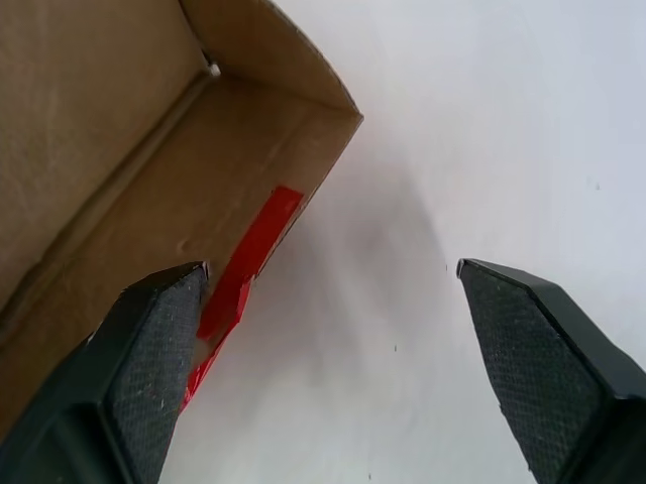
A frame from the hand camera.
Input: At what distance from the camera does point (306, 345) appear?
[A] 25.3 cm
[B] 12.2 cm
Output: [B]
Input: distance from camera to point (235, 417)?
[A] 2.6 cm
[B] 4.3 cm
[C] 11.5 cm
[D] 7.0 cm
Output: [C]
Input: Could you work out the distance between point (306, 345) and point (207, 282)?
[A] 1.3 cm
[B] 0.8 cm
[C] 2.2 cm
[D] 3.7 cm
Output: [D]
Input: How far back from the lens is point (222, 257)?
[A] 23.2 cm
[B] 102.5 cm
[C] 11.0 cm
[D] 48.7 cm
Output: [C]
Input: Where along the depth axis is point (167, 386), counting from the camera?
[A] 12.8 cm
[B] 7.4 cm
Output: [B]
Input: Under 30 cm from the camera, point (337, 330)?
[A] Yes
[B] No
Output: [A]
